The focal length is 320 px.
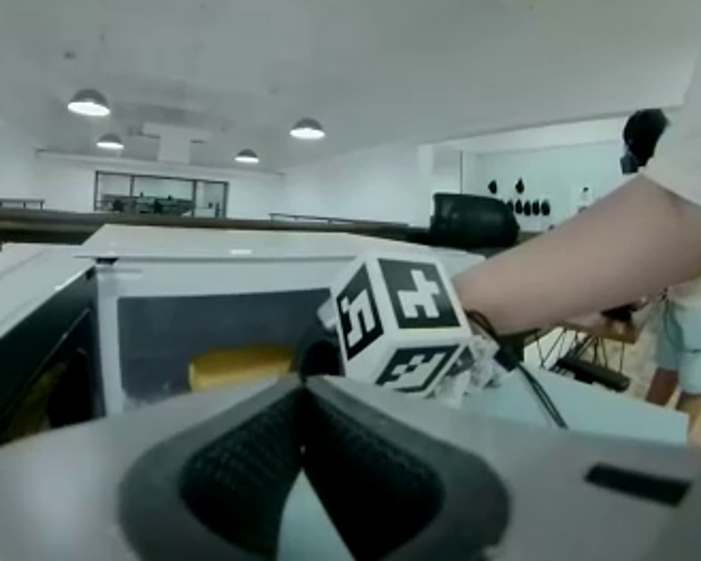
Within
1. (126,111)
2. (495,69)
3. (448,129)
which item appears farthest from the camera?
(126,111)

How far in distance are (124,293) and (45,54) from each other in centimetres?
539.4

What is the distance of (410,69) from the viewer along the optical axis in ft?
12.967

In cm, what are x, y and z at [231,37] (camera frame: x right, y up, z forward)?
(-153.1, 316.1, 326.3)

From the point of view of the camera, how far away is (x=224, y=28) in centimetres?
306.2

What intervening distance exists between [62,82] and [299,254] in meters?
6.021

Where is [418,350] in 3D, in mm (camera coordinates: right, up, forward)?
(40, -42, 193)

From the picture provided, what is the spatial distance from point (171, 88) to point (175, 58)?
946 mm

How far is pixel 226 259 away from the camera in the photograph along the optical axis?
246mm

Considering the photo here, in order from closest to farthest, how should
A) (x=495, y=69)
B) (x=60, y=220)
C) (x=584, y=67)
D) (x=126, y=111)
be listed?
(x=60, y=220)
(x=584, y=67)
(x=495, y=69)
(x=126, y=111)

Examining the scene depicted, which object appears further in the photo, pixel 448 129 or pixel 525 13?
pixel 448 129

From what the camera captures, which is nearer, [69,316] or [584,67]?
[69,316]

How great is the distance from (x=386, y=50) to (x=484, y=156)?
98.15 inches

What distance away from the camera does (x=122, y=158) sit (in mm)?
5246

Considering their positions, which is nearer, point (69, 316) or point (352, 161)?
point (69, 316)

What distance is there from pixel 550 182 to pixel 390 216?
2599mm

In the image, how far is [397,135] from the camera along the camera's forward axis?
446.7 centimetres

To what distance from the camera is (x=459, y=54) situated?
341.7 centimetres

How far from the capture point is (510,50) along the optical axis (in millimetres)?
2982

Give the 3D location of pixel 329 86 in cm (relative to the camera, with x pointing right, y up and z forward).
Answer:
(-30.8, 327.2, 479.5)

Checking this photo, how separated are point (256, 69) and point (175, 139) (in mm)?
2454

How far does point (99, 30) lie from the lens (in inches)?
96.94

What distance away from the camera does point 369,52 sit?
3850 millimetres
